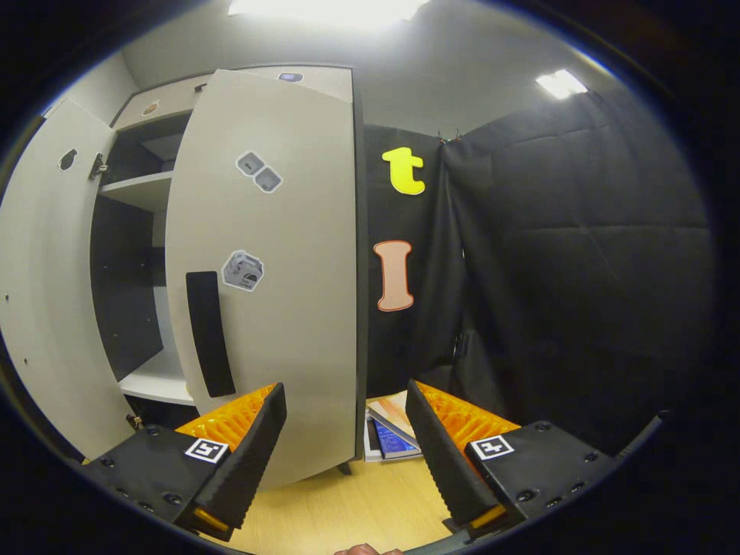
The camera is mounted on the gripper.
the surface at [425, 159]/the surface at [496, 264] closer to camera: the surface at [496, 264]
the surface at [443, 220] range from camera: 103 cm
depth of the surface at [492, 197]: 82 cm
